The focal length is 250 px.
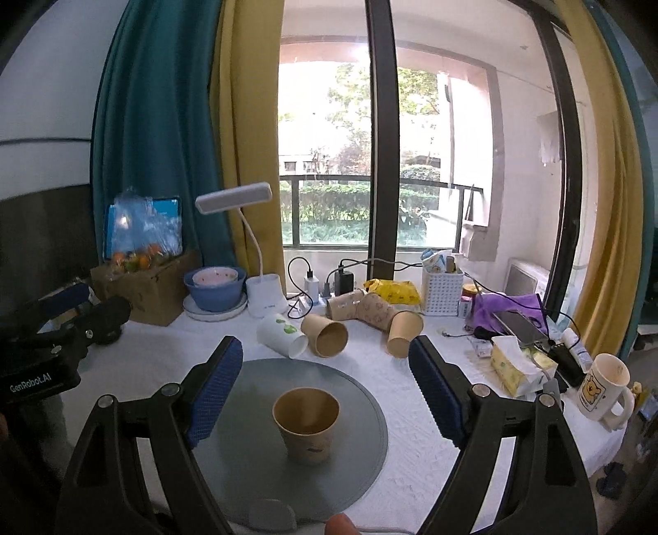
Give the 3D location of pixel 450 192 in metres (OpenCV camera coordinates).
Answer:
(1.143, -0.696, 2.045)

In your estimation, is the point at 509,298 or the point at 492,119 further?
the point at 492,119

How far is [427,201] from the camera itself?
6.928 feet

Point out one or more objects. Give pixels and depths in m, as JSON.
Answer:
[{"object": "round grey mat", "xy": [353, 391], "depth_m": 0.371}, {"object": "brown paper cup", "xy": [306, 424], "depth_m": 0.274}, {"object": "desk lamp", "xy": [263, 288], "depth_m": 0.630}]

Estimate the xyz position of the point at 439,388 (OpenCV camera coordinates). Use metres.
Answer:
(0.043, 0.045, 0.081)

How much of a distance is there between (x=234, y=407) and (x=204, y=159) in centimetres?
54.2

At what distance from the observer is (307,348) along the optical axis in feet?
1.597

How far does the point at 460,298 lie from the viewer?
56.7 centimetres

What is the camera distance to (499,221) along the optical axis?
188.0 cm

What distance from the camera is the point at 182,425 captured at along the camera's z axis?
0.203ft

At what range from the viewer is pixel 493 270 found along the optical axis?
2046mm

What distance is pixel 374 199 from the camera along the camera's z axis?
71.7 cm

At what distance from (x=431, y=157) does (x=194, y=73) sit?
1.994 metres

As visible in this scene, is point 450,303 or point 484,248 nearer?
point 450,303

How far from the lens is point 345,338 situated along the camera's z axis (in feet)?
1.568

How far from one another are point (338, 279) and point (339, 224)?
4.864 ft

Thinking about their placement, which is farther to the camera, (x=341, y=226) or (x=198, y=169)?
(x=341, y=226)

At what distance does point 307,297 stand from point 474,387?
22.52 inches
